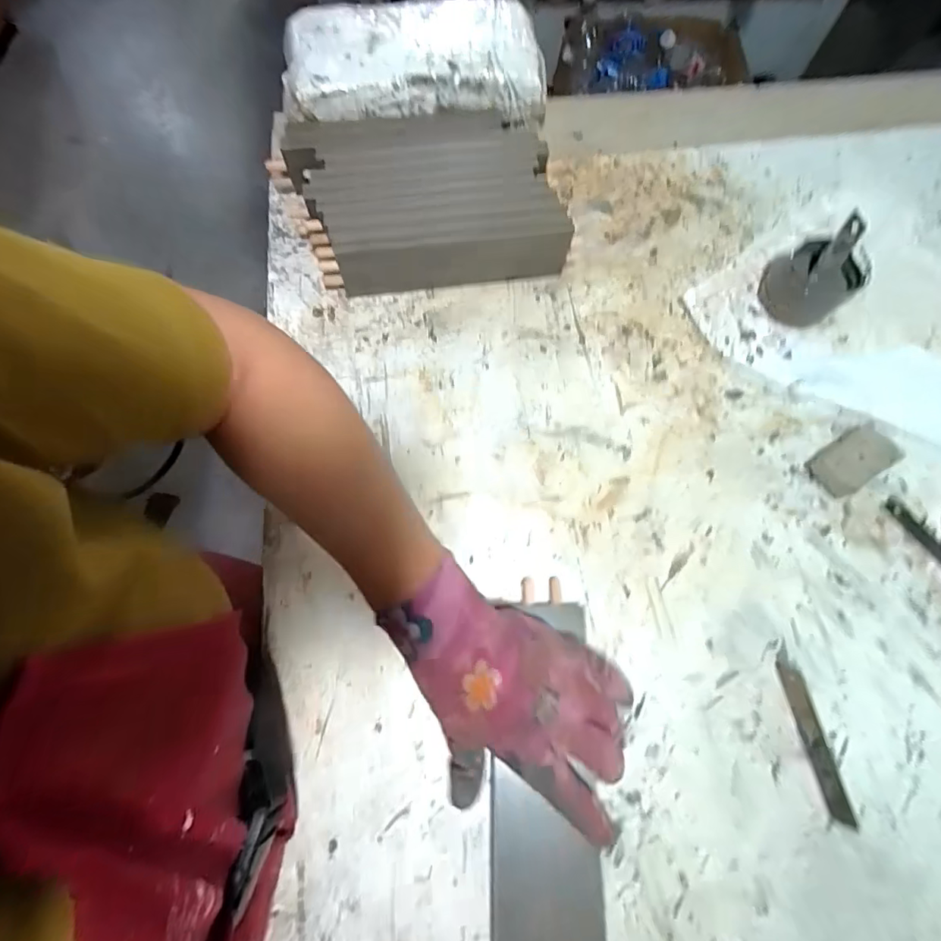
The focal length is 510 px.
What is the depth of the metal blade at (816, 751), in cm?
35.3
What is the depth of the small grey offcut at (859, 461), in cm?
42.1
